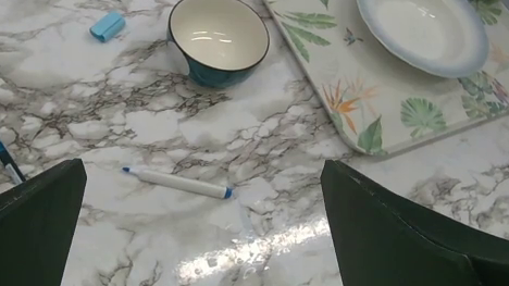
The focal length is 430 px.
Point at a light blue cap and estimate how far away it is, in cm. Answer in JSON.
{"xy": [112, 23], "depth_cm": 49.9}
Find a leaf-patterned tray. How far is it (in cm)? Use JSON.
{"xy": [387, 107], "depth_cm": 55.4}
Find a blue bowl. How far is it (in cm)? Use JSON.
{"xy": [219, 39], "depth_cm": 51.2}
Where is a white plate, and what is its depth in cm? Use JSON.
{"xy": [421, 20], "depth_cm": 64.2}
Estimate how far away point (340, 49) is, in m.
0.586
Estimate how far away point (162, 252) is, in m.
0.398
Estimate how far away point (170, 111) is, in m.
0.476
